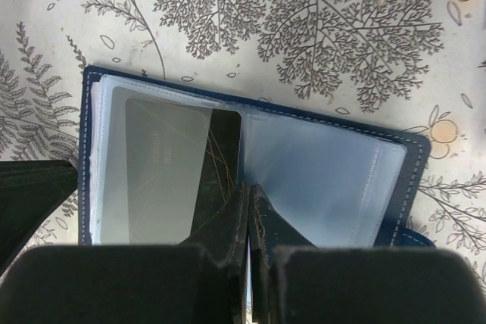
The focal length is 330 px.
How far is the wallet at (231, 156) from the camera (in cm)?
15.7
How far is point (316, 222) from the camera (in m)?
0.149
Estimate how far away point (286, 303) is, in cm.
3.1
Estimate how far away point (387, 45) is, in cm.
12.8
